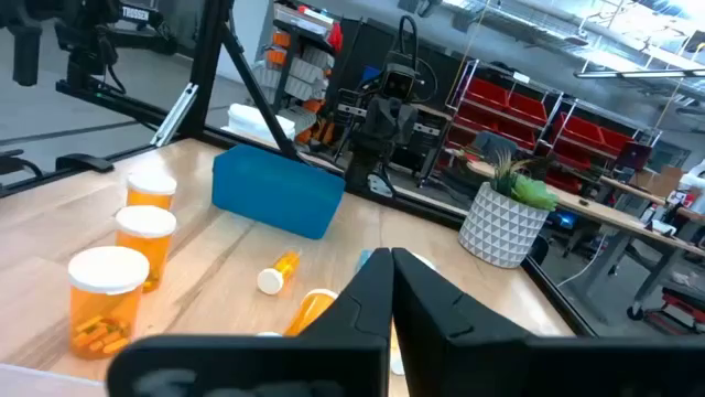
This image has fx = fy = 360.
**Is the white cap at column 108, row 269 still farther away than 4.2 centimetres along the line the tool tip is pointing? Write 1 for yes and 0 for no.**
1

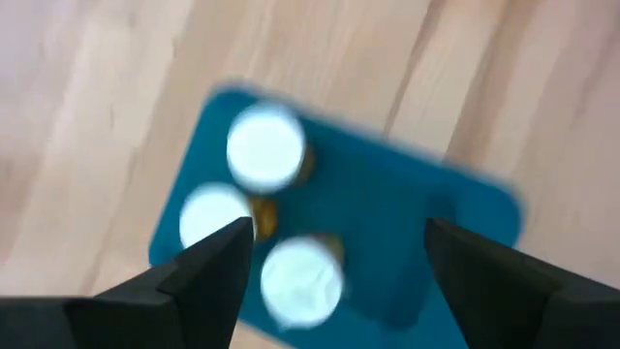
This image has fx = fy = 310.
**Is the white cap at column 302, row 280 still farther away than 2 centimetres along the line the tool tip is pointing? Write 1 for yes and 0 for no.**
1

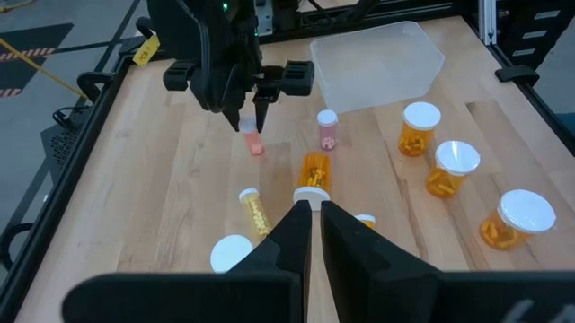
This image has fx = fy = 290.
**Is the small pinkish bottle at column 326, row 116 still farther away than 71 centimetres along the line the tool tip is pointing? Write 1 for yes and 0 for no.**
0

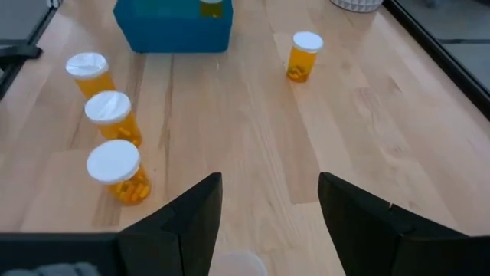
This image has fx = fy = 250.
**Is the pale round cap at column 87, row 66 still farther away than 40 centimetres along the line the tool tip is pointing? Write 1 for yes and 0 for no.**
0

